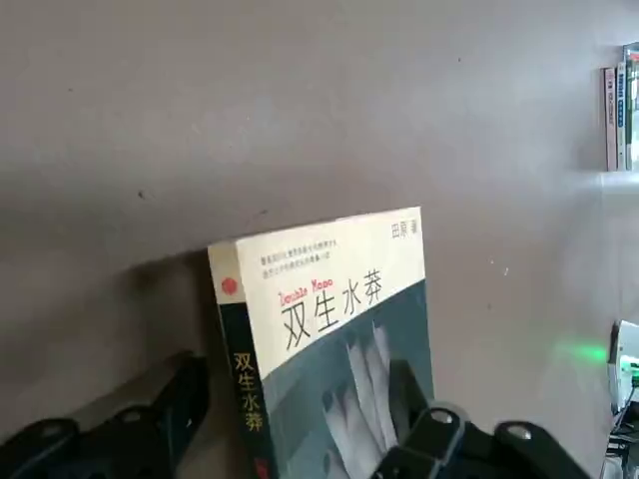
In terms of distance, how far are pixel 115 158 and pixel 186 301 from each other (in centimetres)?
6.1

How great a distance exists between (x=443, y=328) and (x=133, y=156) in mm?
265

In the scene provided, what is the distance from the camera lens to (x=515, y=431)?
94 millimetres

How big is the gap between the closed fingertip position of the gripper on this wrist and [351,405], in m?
0.048

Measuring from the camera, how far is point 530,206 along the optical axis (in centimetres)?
47.9

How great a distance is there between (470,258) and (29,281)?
32.5cm

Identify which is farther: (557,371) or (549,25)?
(557,371)

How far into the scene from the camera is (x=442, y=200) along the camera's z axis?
12.34 inches

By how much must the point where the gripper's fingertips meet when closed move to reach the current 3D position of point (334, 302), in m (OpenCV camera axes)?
(0.015, -0.024, 0.025)

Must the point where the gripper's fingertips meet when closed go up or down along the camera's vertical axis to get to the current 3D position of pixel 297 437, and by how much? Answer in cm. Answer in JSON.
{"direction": "down", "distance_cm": 2.4}

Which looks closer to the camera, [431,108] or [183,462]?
[183,462]

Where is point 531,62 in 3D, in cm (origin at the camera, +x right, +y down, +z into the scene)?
(26.1, -22.7, 47.6)

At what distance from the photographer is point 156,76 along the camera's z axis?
0.481ft

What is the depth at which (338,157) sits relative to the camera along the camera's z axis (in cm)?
22.3

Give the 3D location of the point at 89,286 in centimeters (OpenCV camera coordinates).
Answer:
(-7.9, 1.4, 13.1)

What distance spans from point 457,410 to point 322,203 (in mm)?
135

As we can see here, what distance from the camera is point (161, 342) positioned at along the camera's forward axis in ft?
0.491

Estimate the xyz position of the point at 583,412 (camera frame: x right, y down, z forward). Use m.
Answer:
(0.499, 0.319, 0.731)

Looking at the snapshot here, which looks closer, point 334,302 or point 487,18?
point 334,302

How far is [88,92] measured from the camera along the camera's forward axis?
0.130m

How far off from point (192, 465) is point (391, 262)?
14.2cm

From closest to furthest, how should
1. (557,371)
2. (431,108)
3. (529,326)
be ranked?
(431,108) → (529,326) → (557,371)

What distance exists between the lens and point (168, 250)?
0.151 m

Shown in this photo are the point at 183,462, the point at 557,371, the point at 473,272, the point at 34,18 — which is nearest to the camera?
the point at 34,18

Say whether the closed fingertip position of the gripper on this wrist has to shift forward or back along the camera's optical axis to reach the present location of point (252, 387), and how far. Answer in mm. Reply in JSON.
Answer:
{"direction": "back", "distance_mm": 20}

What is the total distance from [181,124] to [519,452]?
154mm

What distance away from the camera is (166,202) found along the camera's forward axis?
0.150m
